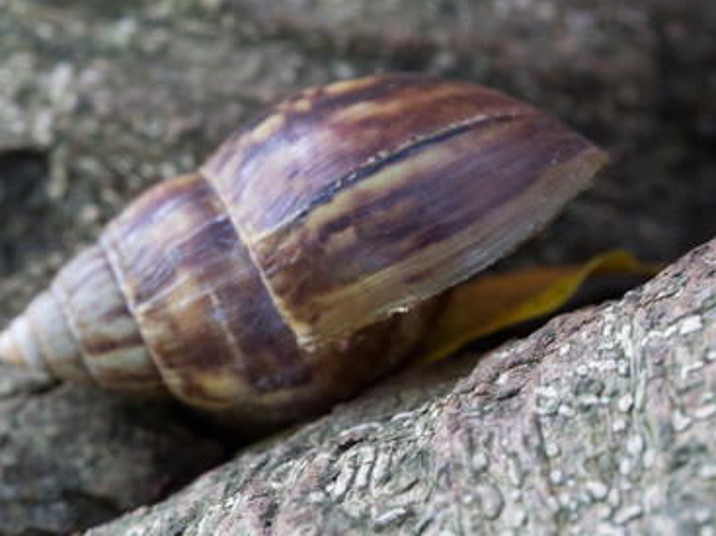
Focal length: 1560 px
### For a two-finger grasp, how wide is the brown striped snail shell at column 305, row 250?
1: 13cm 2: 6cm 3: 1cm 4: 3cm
4

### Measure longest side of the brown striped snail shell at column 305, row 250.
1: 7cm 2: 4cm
1

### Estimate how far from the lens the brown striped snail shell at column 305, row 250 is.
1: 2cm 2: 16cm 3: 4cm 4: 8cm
2

